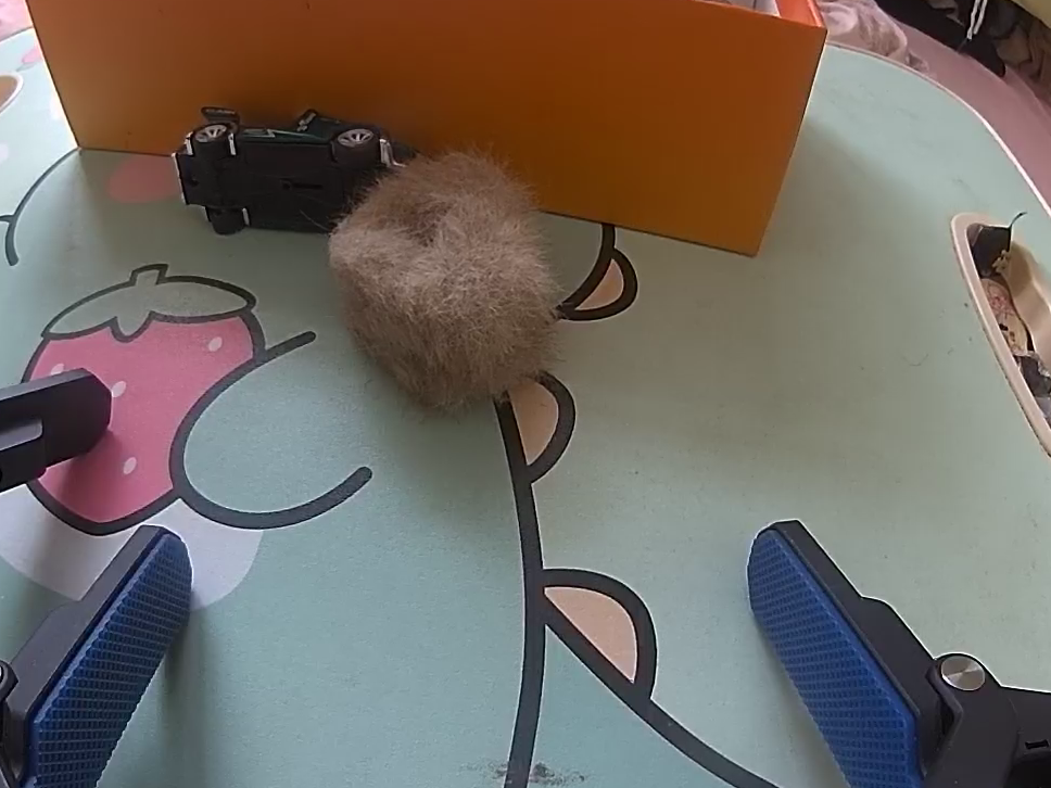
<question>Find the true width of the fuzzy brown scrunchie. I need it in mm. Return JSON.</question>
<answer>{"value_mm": 42}</answer>
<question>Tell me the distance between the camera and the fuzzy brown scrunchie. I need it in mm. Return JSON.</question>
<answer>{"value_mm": 122}</answer>
